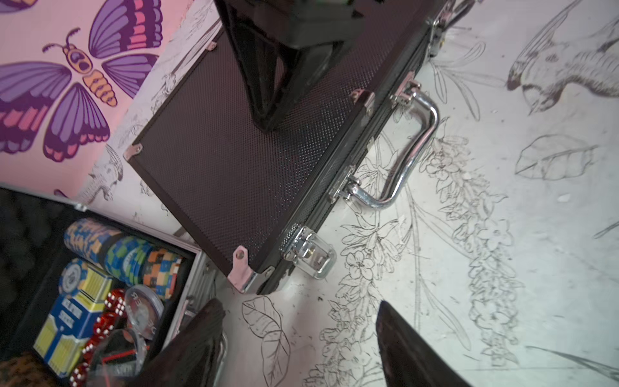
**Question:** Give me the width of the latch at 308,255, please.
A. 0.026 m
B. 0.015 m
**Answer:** A

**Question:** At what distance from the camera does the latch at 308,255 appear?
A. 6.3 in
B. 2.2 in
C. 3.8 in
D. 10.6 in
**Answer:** A

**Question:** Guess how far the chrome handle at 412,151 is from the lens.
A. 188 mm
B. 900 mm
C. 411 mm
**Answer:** A

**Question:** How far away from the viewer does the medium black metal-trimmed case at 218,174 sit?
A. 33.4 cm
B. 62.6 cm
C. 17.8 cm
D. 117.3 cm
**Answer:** C

